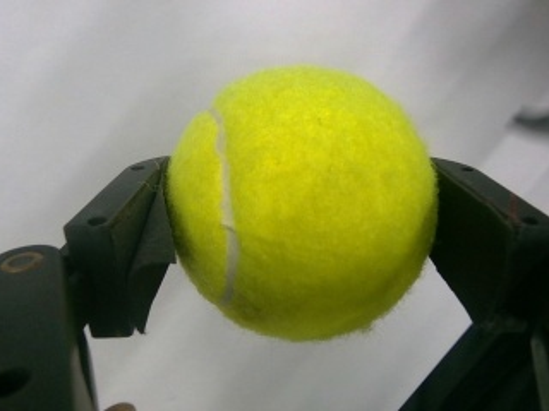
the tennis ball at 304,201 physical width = 6.5 centimeters.
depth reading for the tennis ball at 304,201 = 7.5 centimeters.
